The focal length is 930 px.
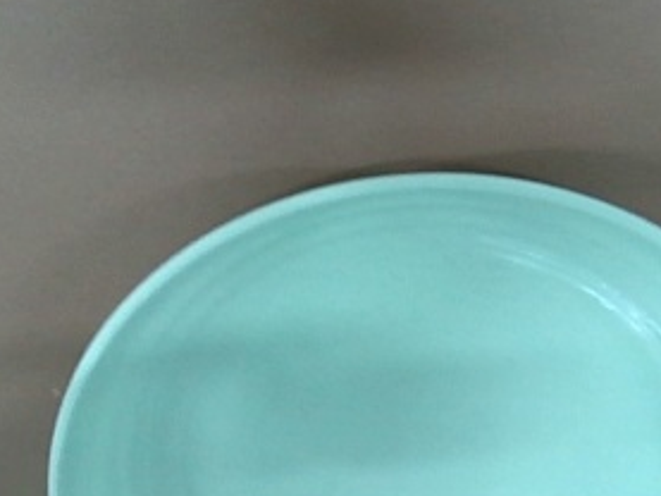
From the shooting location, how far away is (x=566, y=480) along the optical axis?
0.253 meters

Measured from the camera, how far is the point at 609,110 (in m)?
0.218

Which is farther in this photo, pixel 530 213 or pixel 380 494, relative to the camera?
pixel 380 494

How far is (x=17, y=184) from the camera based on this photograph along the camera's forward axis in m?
0.229

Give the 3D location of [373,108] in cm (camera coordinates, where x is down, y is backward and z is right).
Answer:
(-3.2, -21.9, 1.0)

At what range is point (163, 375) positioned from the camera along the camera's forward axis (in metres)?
0.236

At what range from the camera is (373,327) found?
0.236 meters

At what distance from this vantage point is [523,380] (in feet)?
0.791

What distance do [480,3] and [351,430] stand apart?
0.377ft

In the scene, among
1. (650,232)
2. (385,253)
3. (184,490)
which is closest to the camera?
(650,232)

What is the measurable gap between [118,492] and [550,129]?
0.147 metres

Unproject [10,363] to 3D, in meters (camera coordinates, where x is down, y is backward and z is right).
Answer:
(0.032, -0.249, -0.087)

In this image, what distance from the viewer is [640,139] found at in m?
0.220

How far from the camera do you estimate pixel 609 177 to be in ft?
0.734

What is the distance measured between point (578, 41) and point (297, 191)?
7.4 centimetres

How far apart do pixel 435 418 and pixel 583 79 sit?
0.312ft

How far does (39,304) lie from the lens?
0.242 meters

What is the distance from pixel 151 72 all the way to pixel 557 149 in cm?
9.7

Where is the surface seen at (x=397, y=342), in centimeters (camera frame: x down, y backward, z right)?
(2.4, -23.8, 1.7)

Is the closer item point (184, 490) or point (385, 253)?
point (385, 253)

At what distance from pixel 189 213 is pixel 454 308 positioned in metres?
0.070

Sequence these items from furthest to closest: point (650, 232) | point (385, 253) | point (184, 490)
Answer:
point (184, 490) > point (385, 253) > point (650, 232)

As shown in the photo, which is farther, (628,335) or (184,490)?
(184,490)
